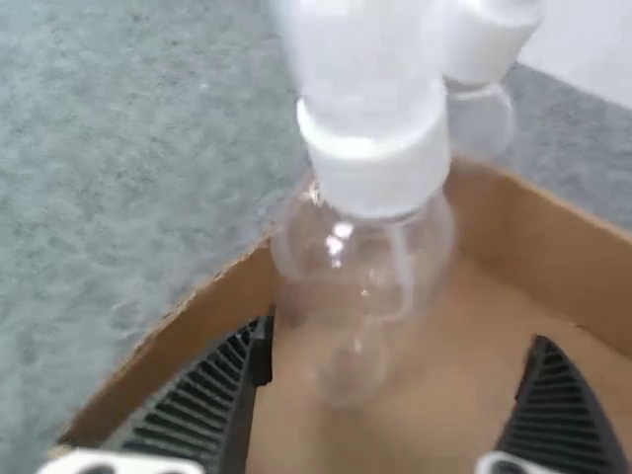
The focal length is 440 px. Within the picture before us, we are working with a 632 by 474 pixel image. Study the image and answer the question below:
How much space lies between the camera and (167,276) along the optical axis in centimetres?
18.9

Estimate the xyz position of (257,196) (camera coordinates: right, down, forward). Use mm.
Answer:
(-33, -20, 215)

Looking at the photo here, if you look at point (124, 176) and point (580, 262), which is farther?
point (124, 176)

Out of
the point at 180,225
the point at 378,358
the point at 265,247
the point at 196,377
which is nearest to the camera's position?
the point at 196,377

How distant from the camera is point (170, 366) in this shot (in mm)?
142

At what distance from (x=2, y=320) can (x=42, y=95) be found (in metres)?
0.134

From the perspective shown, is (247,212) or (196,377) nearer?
(196,377)

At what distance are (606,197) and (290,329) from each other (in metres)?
0.175

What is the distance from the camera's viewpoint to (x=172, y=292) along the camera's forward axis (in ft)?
0.607

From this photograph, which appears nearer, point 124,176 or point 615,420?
point 615,420

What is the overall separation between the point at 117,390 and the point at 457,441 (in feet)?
0.376

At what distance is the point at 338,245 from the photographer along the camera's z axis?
0.287 feet

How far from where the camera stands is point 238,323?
16.3cm

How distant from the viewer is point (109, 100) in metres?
0.245

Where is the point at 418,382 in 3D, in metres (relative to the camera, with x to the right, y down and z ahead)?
(0.035, 0.055, 0.169)

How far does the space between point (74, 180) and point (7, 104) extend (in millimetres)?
72

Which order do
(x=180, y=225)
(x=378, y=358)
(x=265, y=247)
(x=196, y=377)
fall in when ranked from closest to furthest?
(x=196, y=377) → (x=265, y=247) → (x=378, y=358) → (x=180, y=225)

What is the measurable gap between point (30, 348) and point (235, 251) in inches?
3.36

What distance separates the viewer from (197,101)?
249 mm

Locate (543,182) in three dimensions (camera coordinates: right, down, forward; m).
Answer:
(0.113, -0.029, 0.232)

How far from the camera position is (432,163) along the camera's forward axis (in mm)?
70

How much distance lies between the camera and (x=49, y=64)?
0.259m

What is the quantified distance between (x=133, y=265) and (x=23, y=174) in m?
0.079
